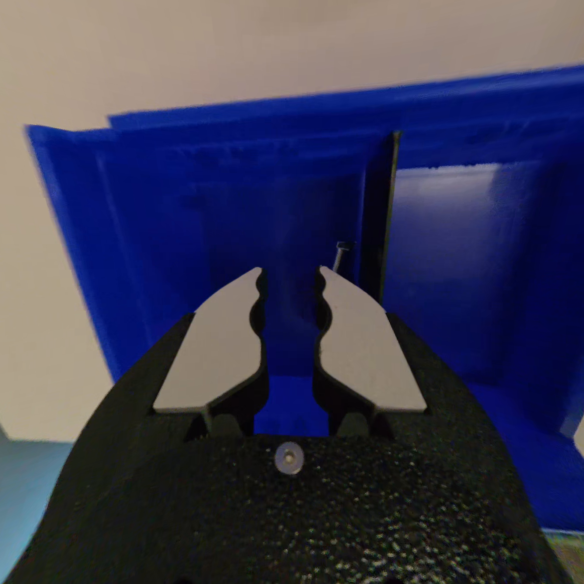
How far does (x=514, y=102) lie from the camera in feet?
0.269

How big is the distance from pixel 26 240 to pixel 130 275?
0.585ft

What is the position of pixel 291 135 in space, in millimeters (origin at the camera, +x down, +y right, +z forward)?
(-66, 0, 103)

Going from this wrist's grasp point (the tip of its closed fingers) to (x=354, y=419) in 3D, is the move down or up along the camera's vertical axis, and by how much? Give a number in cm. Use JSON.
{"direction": "down", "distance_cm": 4.1}

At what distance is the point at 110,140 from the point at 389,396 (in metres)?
0.141

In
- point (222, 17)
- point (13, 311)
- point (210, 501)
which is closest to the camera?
point (210, 501)

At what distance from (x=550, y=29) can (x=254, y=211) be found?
204 mm

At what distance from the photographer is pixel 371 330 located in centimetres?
8.8

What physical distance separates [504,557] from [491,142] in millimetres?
157

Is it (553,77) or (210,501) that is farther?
(553,77)

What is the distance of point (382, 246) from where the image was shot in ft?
0.383

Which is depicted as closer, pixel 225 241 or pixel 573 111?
pixel 573 111

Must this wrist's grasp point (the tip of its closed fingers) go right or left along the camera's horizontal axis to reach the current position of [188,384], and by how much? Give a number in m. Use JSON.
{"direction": "left", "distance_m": 0.029}

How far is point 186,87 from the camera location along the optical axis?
0.558ft

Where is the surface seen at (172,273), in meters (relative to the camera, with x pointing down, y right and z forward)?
(-0.013, -0.084, 0.172)

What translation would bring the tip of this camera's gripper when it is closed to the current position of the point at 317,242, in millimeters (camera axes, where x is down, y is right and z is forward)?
(-30, 20, 51)

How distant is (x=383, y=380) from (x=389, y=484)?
0.090 feet

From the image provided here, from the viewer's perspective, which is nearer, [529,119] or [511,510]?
[511,510]

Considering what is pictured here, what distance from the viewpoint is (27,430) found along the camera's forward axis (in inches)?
12.53

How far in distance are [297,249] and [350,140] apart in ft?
0.318

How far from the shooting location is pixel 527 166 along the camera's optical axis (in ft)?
0.529

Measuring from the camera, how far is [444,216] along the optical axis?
0.582 ft

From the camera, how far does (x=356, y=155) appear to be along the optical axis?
132 millimetres

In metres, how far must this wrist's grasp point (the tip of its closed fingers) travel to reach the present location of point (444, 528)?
0.117

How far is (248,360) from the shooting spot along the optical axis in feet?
0.248

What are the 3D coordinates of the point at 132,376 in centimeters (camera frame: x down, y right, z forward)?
(2.4, -4.6, 7.0)

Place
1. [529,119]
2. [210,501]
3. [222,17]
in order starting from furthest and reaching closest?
[222,17] → [529,119] → [210,501]
